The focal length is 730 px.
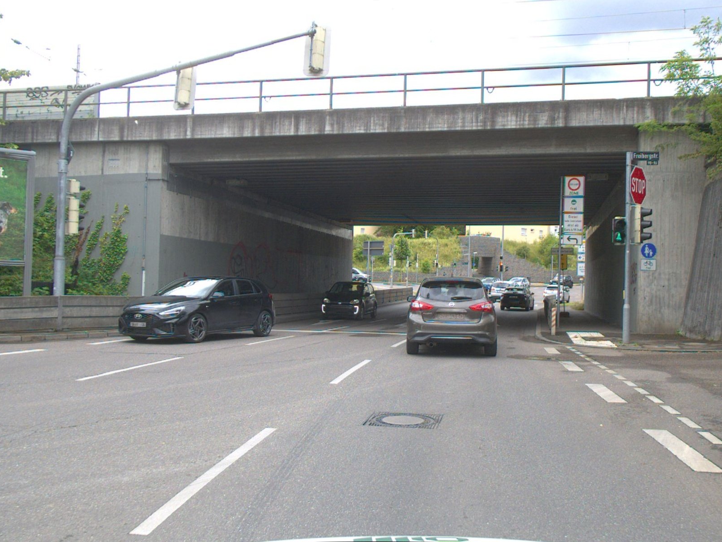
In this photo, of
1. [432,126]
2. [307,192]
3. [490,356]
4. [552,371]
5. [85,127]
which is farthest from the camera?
[307,192]

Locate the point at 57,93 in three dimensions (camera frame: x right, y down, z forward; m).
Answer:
(-10.01, -5.58, 24.20)

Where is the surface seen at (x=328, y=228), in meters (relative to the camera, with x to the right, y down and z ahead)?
(-1.85, -2.34, 41.71)

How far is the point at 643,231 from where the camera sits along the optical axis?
53.6ft

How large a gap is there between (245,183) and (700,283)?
15.9 metres

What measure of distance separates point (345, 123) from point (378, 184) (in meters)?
5.88

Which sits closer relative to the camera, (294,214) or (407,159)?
(407,159)

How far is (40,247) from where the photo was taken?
23.8 meters

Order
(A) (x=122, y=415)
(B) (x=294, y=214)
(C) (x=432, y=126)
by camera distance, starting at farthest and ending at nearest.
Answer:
(B) (x=294, y=214), (C) (x=432, y=126), (A) (x=122, y=415)

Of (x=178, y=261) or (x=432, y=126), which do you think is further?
(x=178, y=261)

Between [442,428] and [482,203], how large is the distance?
2641 cm

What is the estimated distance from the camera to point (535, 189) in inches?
1105

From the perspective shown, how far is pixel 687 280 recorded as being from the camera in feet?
64.4

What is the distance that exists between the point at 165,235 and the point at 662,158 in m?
15.1

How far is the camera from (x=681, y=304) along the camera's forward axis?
19.6 metres

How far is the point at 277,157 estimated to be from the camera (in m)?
23.1

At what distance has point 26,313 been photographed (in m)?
16.6

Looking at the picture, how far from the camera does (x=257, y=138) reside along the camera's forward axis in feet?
73.5

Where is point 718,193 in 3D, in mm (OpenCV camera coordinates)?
(9130, -1874, 18478)

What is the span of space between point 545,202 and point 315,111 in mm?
13583

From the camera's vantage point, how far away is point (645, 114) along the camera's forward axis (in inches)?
756

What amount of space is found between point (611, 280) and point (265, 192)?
1414 cm

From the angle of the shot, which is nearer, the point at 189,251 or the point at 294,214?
the point at 189,251
